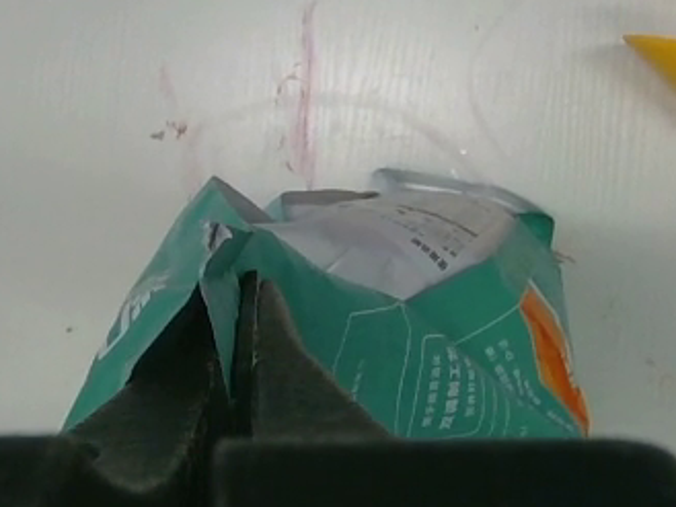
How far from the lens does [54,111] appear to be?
51.1 centimetres

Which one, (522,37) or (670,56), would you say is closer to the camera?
(670,56)

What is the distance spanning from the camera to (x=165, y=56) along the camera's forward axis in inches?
19.10

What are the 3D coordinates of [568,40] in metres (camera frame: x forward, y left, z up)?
(0.422, -0.120, 0.112)

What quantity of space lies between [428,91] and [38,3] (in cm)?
26.4

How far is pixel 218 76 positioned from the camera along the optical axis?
0.477m

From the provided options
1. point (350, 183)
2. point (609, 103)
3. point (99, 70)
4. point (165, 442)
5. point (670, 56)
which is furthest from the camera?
point (99, 70)

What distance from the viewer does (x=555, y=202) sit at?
0.434 metres

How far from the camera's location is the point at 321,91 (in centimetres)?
46.1

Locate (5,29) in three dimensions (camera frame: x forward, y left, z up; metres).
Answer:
(0.514, 0.222, 0.149)

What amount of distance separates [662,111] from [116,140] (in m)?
0.317

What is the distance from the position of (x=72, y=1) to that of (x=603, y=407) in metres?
0.397

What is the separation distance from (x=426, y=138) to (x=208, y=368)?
36.1cm

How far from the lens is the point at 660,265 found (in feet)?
1.392

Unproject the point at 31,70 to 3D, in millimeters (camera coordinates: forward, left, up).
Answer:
(512, 202, 121)

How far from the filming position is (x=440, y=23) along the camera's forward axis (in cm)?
43.9

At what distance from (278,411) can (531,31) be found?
1.247 ft

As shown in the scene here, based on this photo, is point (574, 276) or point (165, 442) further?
point (574, 276)

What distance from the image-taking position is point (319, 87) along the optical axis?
0.461m

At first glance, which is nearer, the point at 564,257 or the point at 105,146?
the point at 564,257

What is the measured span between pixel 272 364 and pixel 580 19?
14.53 inches

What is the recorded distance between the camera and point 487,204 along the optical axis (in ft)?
1.402

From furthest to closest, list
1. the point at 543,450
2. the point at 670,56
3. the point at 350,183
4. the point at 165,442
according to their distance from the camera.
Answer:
the point at 350,183, the point at 670,56, the point at 165,442, the point at 543,450
